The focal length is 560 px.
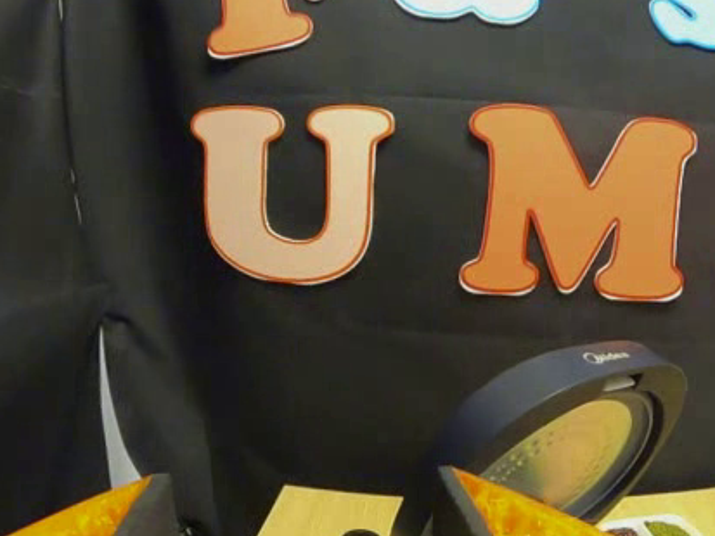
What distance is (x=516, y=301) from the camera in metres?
0.832

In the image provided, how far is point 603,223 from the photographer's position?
2.584 ft

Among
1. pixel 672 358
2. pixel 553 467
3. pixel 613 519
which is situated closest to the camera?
pixel 553 467

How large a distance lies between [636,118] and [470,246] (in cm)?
35.4

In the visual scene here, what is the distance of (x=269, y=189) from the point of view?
0.863 m

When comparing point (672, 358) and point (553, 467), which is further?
point (672, 358)

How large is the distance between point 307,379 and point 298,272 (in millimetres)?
211

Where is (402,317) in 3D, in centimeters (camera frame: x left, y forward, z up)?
(-7.1, 86.3, -8.8)

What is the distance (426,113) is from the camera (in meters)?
0.802

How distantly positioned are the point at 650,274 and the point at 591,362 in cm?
56.1

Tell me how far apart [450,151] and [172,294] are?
0.575 meters

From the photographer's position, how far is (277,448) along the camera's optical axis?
0.984m

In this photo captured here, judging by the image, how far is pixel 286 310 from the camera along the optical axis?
2.959 ft

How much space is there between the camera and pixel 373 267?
856 mm

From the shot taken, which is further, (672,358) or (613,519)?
(672,358)

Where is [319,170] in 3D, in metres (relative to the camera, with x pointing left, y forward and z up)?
(0.058, 0.844, 0.172)

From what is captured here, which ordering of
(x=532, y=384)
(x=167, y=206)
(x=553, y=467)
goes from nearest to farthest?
(x=532, y=384), (x=553, y=467), (x=167, y=206)

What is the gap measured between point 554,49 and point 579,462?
67.8 cm

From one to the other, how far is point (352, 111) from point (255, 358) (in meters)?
0.501

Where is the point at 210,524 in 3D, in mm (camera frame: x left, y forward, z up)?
(314, 1093, -662)

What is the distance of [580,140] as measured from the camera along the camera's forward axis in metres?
0.774

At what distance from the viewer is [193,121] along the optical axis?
872mm

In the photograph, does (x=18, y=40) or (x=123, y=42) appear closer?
(x=18, y=40)
